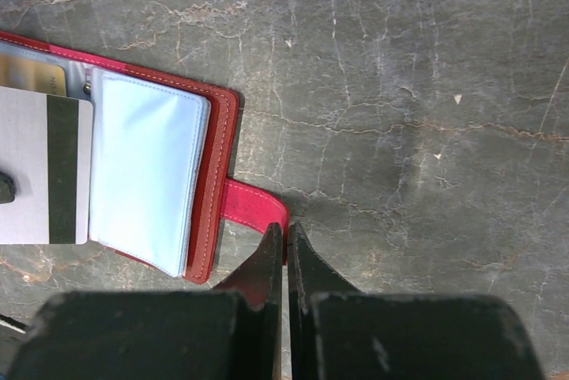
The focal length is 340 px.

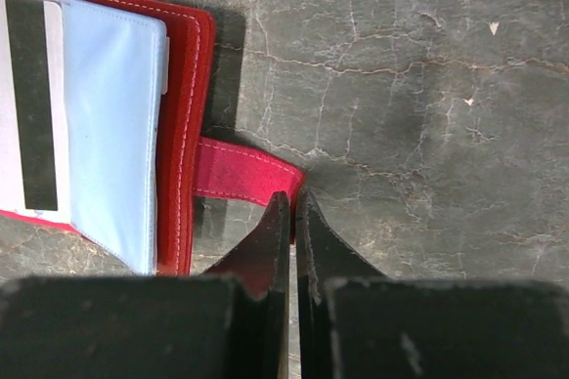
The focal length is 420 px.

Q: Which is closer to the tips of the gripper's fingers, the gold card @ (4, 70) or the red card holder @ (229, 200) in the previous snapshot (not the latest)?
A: The red card holder
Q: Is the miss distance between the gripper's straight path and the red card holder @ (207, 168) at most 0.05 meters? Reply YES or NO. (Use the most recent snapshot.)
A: YES
